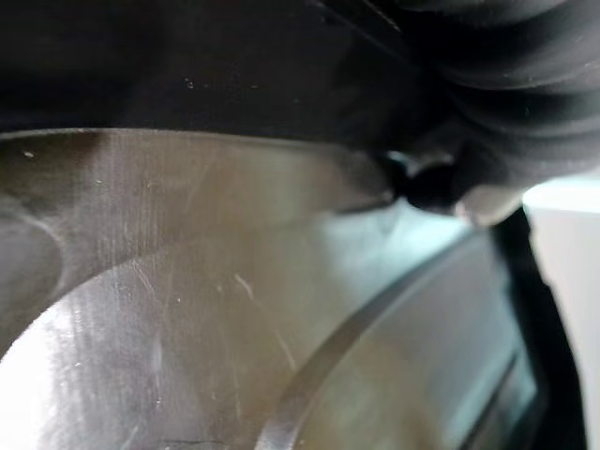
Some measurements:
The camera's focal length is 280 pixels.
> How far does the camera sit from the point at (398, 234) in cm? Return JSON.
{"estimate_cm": 11.8}
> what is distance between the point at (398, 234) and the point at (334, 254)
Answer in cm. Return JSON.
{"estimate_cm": 3.8}
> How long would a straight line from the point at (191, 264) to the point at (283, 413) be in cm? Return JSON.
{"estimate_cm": 4.6}
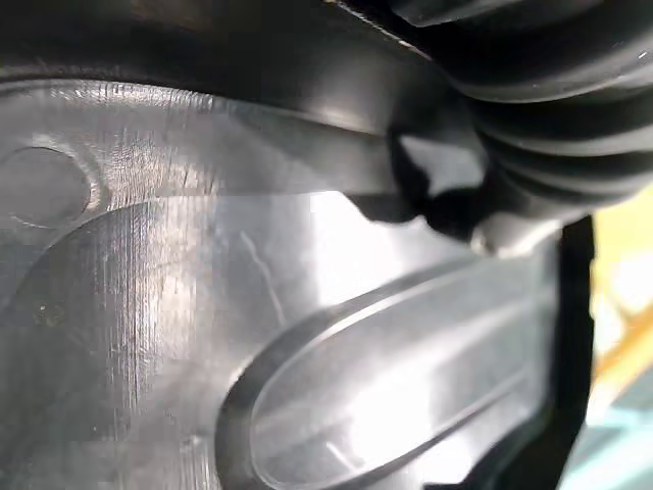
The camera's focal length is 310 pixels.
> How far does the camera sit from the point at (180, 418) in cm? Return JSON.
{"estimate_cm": 7.6}
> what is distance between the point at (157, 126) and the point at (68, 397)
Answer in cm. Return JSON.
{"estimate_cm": 6.2}
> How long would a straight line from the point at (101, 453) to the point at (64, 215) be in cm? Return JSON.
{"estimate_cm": 5.3}
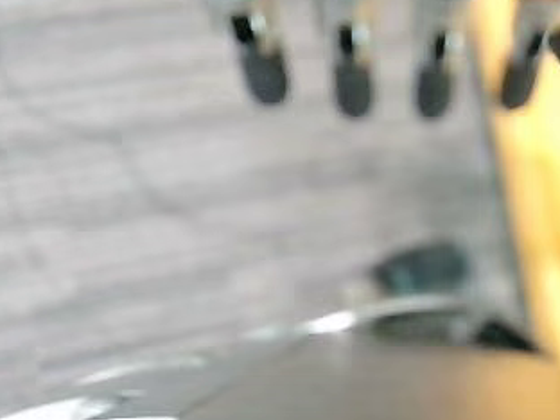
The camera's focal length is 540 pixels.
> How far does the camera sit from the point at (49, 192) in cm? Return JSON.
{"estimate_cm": 57.5}
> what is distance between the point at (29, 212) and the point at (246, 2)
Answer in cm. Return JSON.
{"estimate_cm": 48.0}
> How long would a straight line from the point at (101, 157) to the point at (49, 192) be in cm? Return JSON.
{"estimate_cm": 6.0}
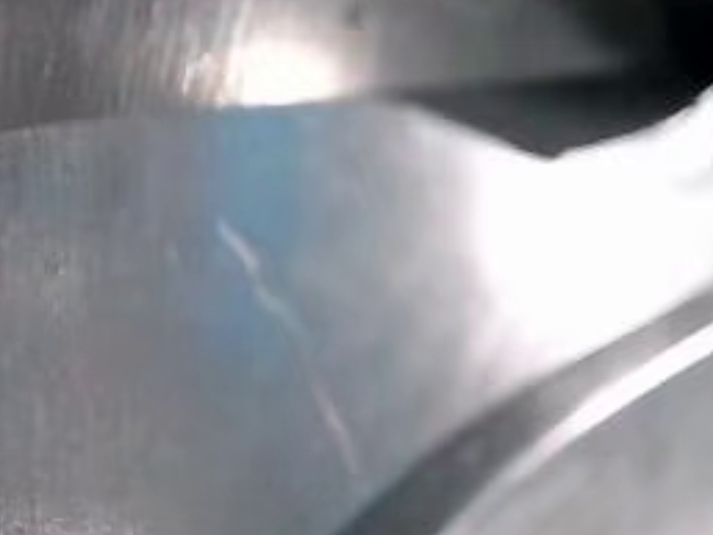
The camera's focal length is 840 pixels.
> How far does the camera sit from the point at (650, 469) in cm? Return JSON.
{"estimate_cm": 10.4}
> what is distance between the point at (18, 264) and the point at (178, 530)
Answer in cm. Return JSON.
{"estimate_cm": 2.7}
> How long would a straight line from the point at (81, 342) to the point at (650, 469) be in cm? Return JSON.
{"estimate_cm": 7.0}
